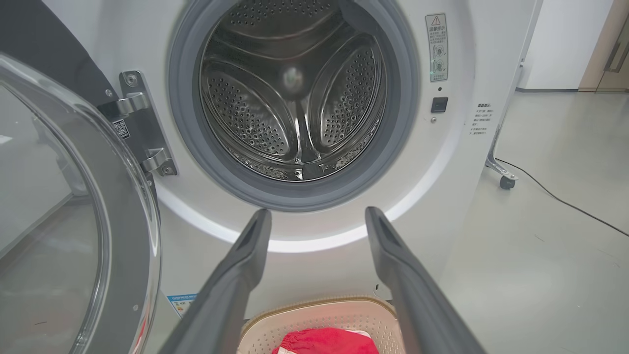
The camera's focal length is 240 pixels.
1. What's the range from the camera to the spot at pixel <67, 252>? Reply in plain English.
The spot at pixel <67, 252> appears at a camera distance of 6.7 inches.
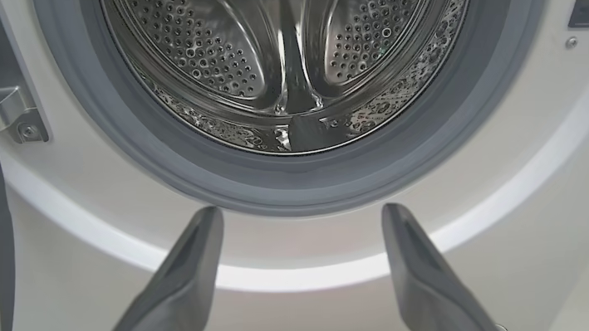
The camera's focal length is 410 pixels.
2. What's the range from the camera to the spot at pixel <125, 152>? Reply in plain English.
The spot at pixel <125, 152> appears at a camera distance of 11.1 inches.
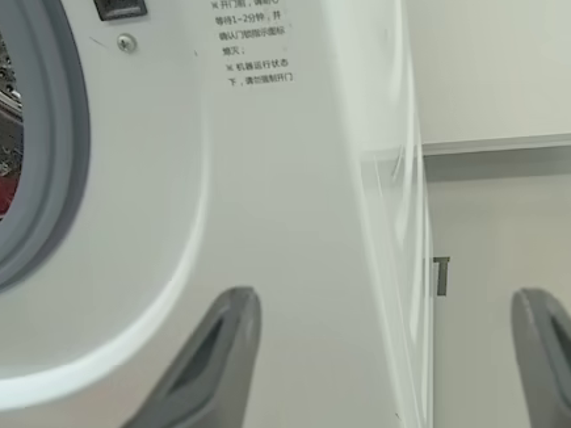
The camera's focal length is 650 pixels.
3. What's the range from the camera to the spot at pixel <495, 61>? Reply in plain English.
The spot at pixel <495, 61> appears at a camera distance of 31.5 inches.
